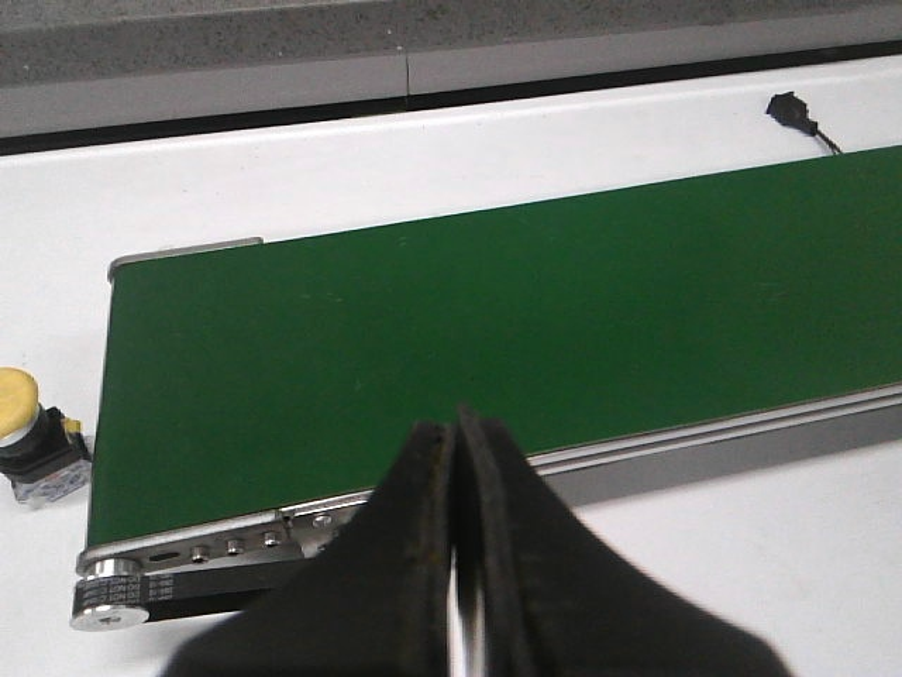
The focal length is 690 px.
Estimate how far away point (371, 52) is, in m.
0.505
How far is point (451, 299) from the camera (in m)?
0.351
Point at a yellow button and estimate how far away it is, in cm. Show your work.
Location: (17, 384)
Edge pixels: (19, 370), (19, 429)
Span in the image = 429 - 370 = 59 px
Physical span: about 2.8 cm
Distance = focal length * physical span / span in the image = 690 * 2.8 / 59 = 32.7 cm
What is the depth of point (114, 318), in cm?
34.5
